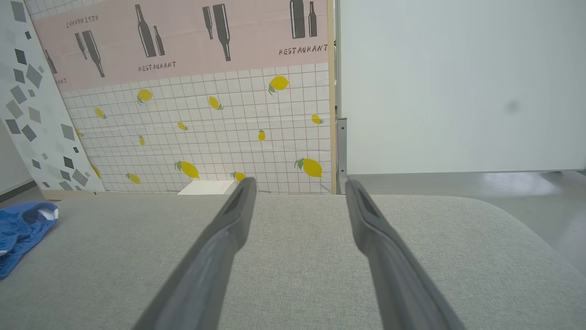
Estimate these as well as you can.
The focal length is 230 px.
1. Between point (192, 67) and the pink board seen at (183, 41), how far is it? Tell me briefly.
Taking depth into account, the pink board seen at (183, 41) and point (192, 67) are 3.8 inches apart.
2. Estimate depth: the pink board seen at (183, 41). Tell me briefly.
From the lens, the pink board seen at (183, 41) is about 33.9 inches away.
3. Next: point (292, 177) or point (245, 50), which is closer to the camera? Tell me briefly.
Between point (292, 177) and point (245, 50), the lens is nearest to point (245, 50).
